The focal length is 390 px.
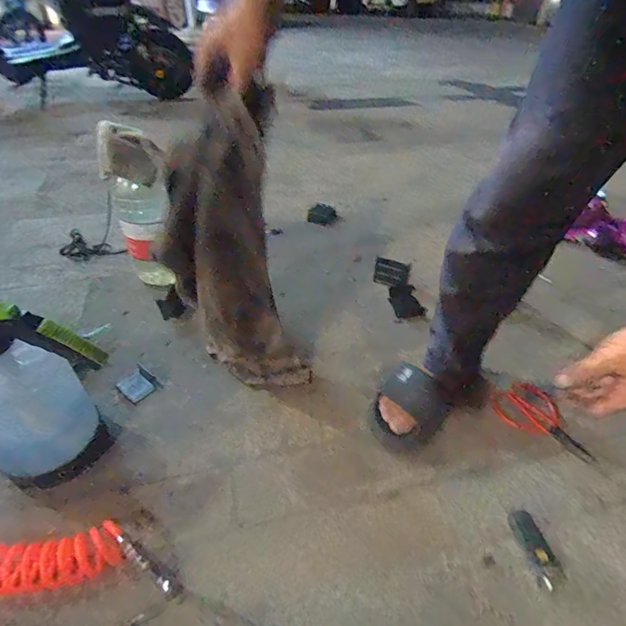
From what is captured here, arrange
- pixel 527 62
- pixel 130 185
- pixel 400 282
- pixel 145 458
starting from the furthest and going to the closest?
pixel 527 62
pixel 400 282
pixel 130 185
pixel 145 458

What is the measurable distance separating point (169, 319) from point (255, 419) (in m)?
0.33

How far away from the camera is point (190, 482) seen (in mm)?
599

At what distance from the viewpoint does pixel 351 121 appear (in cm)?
177.7

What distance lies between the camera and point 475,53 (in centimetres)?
183.3

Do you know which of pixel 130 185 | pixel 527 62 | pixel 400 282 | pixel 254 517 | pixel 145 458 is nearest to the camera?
pixel 254 517

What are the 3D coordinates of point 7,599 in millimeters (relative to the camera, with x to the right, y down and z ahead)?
(-370, 346, 473)

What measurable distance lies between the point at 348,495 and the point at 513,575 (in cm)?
23.1

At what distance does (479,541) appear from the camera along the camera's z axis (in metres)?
0.54

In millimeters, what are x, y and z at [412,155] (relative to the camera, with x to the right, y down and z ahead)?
(451, -714, 1771)

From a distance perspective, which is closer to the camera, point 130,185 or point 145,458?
point 145,458

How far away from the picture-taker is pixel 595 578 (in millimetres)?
513

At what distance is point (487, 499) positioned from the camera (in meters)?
0.58

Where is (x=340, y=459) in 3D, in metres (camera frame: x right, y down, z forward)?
(0.045, 0.237, 0.632)

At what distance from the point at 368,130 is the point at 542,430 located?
1.52 m

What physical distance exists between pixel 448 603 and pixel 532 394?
0.39 metres

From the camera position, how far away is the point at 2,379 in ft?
1.70

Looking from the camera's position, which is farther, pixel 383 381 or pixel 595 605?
pixel 383 381

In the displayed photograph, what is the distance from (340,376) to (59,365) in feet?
1.55

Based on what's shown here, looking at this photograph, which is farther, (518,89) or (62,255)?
(518,89)

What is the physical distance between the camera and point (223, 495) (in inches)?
22.85

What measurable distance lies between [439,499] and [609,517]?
0.811 feet

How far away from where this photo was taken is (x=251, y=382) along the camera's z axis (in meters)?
0.73
